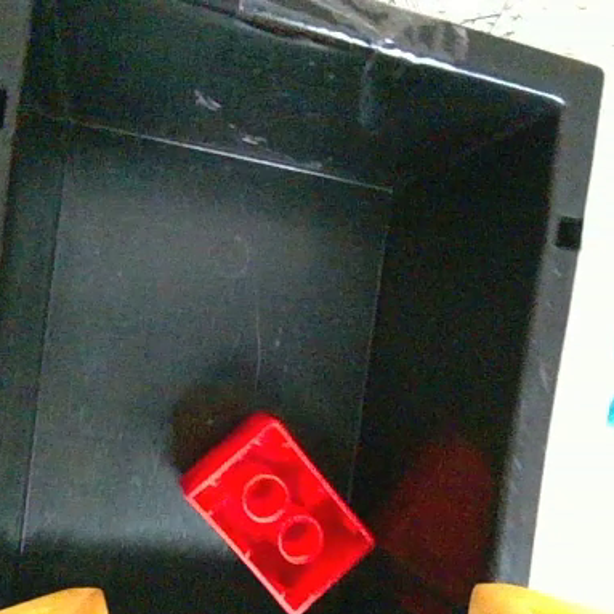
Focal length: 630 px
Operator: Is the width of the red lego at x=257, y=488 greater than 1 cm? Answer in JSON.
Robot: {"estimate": true}
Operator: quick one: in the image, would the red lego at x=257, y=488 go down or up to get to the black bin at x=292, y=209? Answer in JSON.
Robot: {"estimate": "up"}
